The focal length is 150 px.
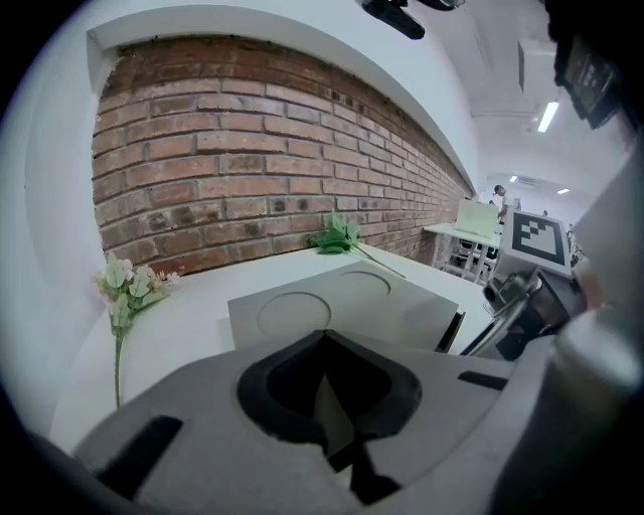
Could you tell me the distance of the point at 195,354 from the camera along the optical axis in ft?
0.459

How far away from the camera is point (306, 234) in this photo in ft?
1.632

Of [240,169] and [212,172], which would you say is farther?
[240,169]

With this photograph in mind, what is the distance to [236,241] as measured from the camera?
378 millimetres

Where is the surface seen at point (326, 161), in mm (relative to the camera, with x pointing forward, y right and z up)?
(460, 20, 319)

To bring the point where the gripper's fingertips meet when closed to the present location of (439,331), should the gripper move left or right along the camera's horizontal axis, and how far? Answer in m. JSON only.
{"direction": "right", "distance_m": 0.111}

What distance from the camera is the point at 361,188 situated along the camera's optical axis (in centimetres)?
58.2

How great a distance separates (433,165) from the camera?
3.074 ft

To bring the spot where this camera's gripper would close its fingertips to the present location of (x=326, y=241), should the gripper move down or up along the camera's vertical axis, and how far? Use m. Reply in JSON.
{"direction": "up", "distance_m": 0.098}

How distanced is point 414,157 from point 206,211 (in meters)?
1.086

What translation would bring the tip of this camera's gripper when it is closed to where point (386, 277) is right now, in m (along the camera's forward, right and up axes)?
(0.117, 0.097, 0.020)

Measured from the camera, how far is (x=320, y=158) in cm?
44.4

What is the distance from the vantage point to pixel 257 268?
0.372m

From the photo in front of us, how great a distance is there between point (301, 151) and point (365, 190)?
318 millimetres

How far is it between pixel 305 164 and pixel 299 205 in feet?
0.430

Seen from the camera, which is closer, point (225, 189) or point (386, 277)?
point (386, 277)

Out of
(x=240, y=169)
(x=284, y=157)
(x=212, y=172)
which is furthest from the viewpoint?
(x=284, y=157)

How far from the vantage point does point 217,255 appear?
0.357 metres

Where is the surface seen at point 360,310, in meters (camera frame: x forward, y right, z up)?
(0.162, 0.045, -0.061)

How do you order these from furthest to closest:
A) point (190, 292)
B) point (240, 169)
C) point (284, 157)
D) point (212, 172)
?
point (284, 157)
point (240, 169)
point (212, 172)
point (190, 292)

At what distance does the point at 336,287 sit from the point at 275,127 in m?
0.451

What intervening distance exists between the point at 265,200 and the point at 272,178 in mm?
66

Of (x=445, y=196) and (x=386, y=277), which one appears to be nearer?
(x=386, y=277)

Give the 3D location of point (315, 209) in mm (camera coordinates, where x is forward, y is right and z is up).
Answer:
(490, -17, 155)

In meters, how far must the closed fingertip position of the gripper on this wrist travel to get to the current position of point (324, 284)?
0.104

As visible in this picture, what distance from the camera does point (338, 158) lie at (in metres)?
0.481

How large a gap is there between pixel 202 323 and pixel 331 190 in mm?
510
